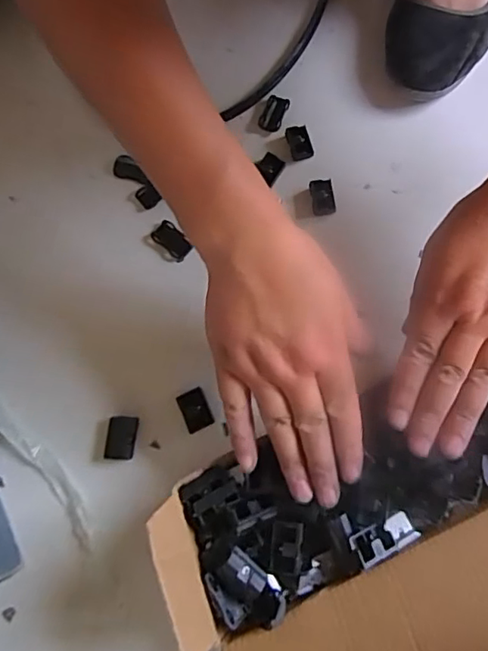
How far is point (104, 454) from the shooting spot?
42.8 centimetres

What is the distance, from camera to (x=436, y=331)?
1.081 ft

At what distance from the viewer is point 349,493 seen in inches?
14.24

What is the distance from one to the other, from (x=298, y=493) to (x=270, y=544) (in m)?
0.04

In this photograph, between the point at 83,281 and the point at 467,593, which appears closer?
the point at 467,593

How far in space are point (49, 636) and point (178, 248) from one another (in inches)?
10.50

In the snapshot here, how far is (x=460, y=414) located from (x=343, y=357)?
0.268 ft

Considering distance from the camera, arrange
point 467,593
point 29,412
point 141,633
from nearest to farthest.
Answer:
1. point 467,593
2. point 141,633
3. point 29,412

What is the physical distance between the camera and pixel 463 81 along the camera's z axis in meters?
0.42

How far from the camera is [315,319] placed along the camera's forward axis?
322 millimetres

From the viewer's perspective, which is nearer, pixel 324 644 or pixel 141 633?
pixel 324 644

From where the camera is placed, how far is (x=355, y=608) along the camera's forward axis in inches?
13.63

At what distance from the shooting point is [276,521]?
37.6 cm

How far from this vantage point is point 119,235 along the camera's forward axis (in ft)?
1.51

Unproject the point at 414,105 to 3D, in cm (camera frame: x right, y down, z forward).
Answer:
(14.6, -18.8, 42.4)

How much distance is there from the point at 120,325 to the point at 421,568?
0.881 ft

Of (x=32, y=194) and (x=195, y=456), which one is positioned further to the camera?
(x=32, y=194)

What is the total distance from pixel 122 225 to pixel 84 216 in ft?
0.12

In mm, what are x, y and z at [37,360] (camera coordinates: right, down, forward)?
(-154, 21, 455)

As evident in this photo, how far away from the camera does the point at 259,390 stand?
0.34 meters

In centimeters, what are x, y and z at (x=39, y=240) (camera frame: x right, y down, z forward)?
(-16.7, -7.5, 47.5)

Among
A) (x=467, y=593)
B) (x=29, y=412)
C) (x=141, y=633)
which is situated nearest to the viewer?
(x=467, y=593)

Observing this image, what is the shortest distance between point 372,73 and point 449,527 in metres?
0.36
